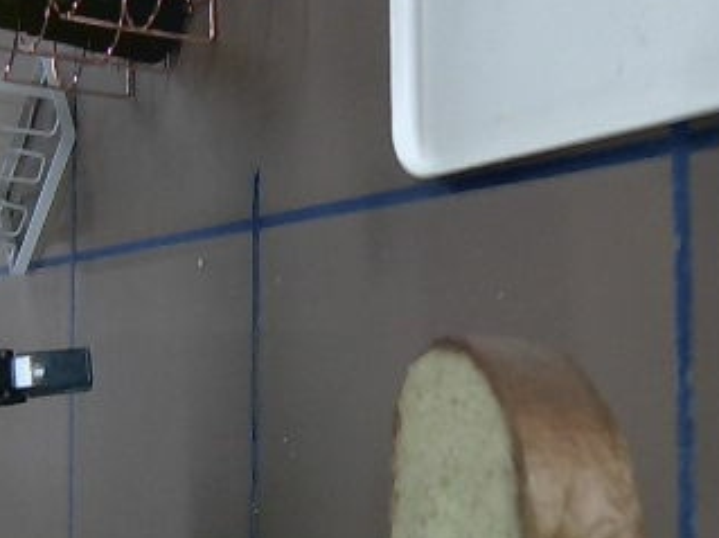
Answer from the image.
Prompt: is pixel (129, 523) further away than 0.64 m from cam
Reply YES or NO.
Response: YES

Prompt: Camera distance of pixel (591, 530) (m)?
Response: From the viewpoint of this photo, pixel (591, 530) is 0.163 m away.

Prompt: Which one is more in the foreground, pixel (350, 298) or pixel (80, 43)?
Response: Checking pixel (350, 298) against pixel (80, 43), the one with less depth is pixel (350, 298).

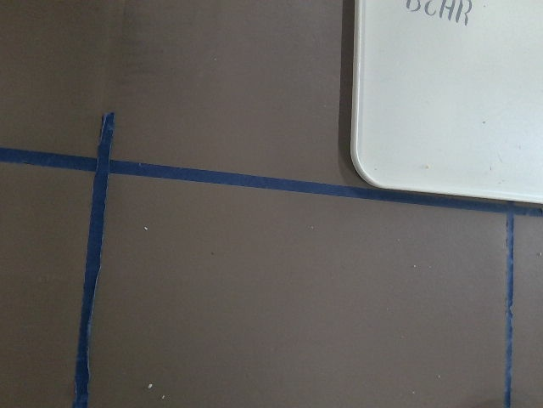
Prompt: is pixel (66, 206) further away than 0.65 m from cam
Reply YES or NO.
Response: NO

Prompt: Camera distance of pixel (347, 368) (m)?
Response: From the viewpoint of this photo, pixel (347, 368) is 0.344 m away.

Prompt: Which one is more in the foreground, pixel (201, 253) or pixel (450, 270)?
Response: Checking pixel (201, 253) against pixel (450, 270), the one with less depth is pixel (201, 253).

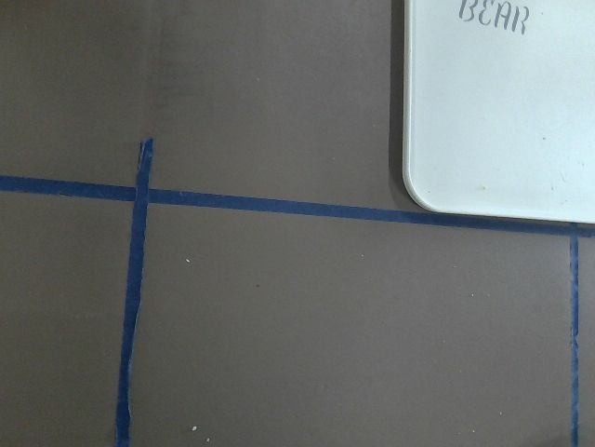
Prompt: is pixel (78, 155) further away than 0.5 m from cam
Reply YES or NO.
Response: NO

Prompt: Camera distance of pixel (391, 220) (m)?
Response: From the viewpoint of this photo, pixel (391, 220) is 0.358 m away.

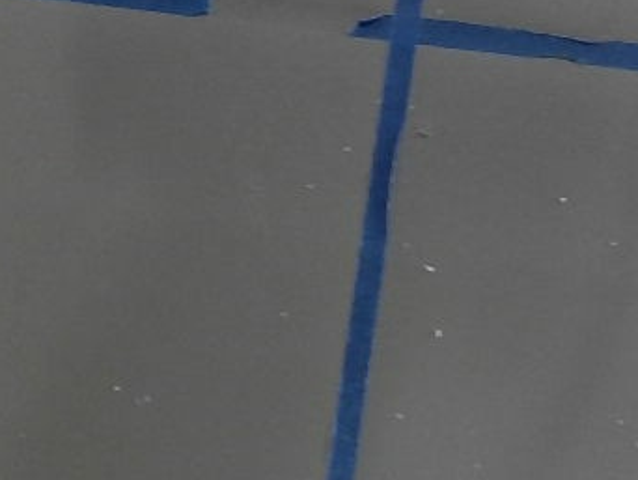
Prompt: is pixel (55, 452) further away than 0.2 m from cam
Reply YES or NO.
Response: YES

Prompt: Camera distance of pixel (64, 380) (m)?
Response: From the viewpoint of this photo, pixel (64, 380) is 0.325 m away.

